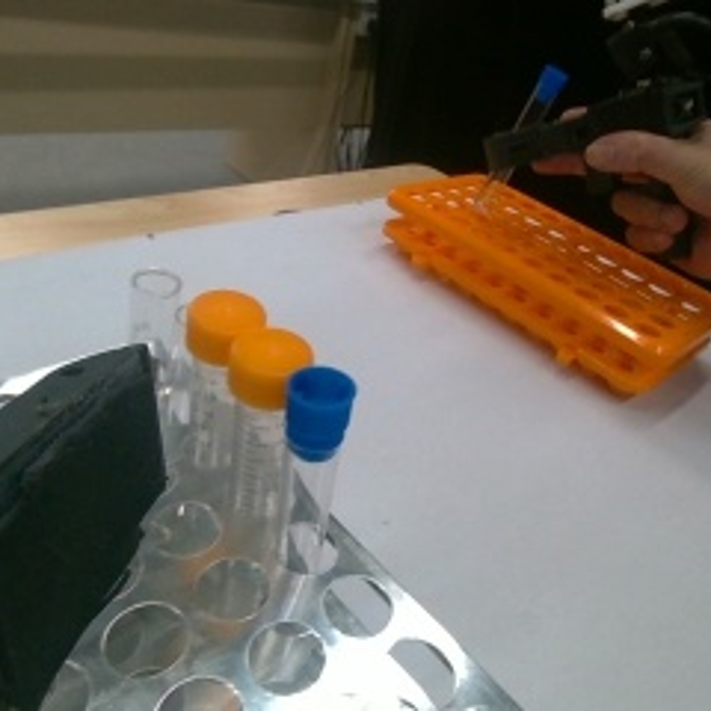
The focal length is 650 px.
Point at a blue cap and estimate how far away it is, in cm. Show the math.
Pixel: (318, 386)
Edges: (319, 368), (319, 460)
Apparent size = 460 - 368 = 92 px
Actual size ≈ 2.2 cm
Depth = focal length * actual size / apparent size = 650 * 2.2 / 92 = 15.5 cm
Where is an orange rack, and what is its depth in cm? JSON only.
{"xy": [623, 318], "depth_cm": 40.0}
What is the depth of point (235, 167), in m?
2.275
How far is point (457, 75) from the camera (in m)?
1.466
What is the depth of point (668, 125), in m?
0.370
